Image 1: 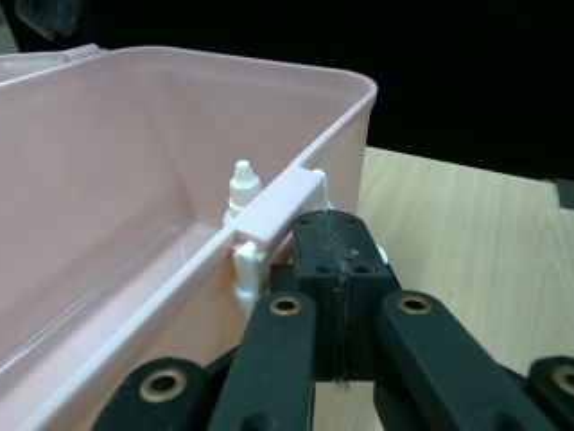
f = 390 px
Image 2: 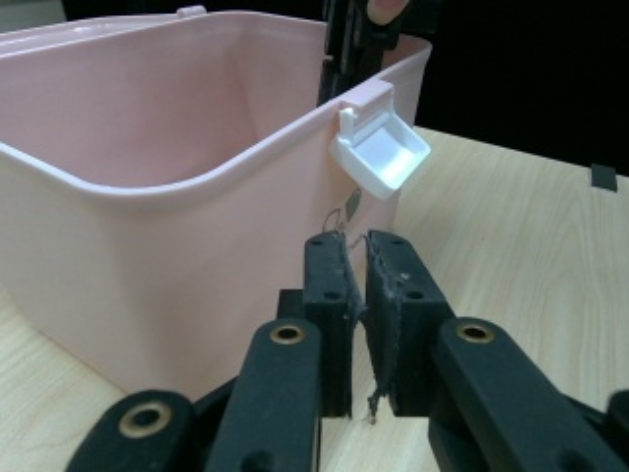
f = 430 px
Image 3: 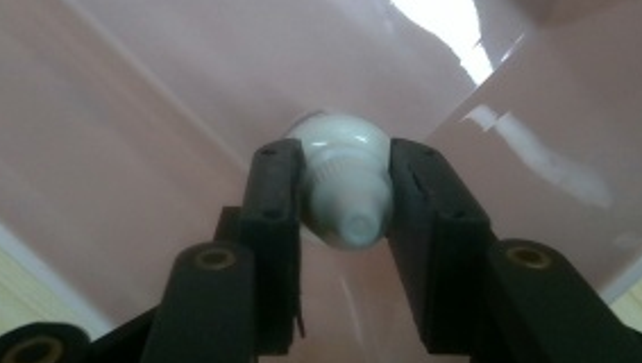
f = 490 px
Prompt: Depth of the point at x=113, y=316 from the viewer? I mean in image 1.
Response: approximately 22.8 cm

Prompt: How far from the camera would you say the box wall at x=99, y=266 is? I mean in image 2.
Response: approximately 12.9 cm

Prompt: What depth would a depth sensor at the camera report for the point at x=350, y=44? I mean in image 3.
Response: approximately 19.2 cm

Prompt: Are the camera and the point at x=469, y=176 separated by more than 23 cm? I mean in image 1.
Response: yes

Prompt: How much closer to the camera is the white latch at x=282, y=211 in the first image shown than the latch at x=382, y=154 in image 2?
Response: 9.4 cm

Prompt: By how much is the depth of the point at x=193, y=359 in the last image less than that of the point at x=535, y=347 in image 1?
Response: 15.7 cm

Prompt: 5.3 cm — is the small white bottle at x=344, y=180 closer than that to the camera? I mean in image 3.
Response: no

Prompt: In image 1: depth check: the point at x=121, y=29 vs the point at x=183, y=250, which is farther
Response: the point at x=121, y=29

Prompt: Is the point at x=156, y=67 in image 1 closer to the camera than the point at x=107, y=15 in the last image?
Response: no

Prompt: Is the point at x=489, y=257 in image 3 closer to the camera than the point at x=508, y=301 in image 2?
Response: yes

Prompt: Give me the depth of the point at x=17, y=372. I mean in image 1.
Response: approximately 20.0 cm

